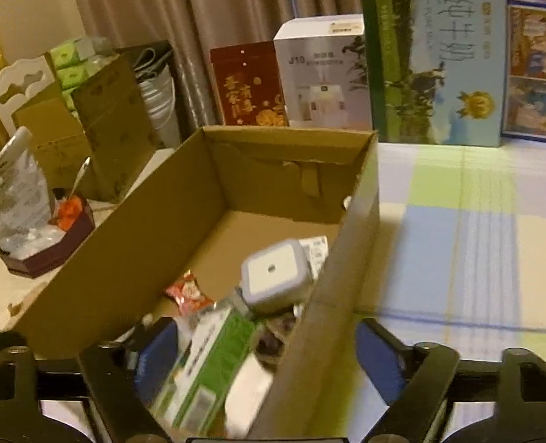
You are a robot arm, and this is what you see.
pixel 362,180 or pixel 229,411 in front: Pixel 229,411
depth to pixel 16,254: 96.2 cm
depth to pixel 354,293: 38.3 cm
pixel 308,46 depth value: 55.9 cm
range to pixel 153,142: 149.9 cm
camera range to pixel 12,52: 144.5 cm
